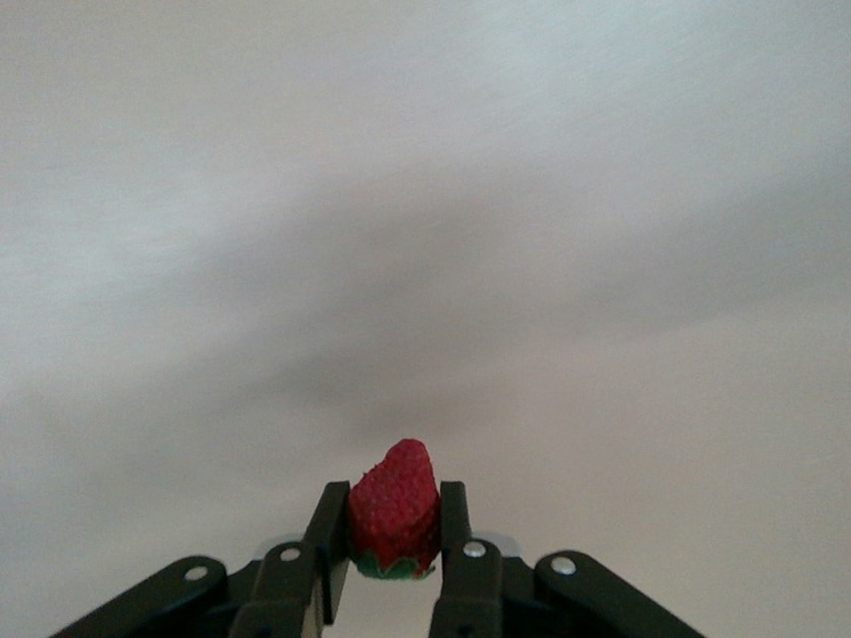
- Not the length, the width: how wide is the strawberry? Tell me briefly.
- About 2.5 cm, judging by the image.
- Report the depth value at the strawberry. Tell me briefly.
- The depth is 13.7 cm.
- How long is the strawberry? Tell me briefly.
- Roughly 3.7 cm at its longest.
